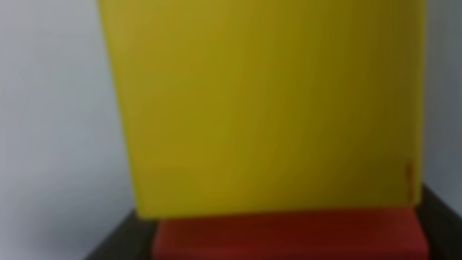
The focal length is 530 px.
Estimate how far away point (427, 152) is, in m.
0.143
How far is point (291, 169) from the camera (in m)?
0.090
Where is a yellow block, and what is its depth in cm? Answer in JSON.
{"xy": [264, 18], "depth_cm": 8.1}
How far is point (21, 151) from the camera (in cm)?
14.1
